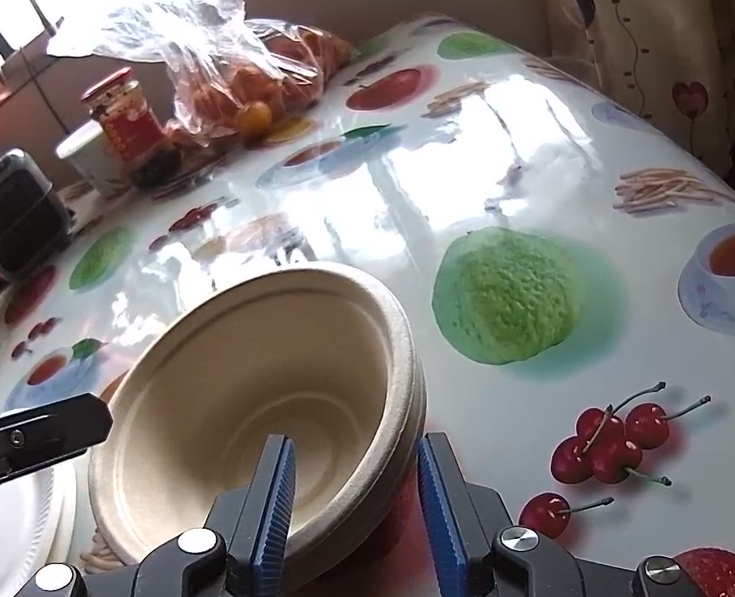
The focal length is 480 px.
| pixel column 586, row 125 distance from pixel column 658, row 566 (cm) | 30 |
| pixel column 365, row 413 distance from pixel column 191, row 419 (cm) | 8 |
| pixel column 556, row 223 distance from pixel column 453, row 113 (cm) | 17 |
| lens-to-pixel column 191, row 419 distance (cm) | 19 |
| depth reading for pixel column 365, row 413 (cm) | 17 |
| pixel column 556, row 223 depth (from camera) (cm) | 24 |
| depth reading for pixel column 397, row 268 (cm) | 26 |
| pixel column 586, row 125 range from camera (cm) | 29 |
